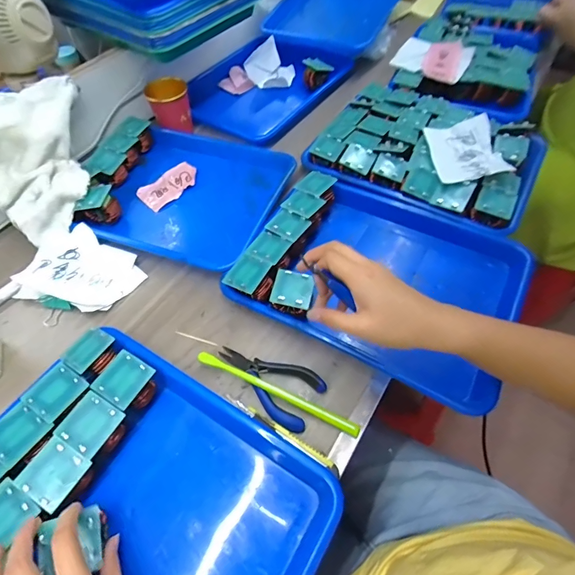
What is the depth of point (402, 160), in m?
0.56
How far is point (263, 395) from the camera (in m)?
0.40
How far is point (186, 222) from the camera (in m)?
0.56
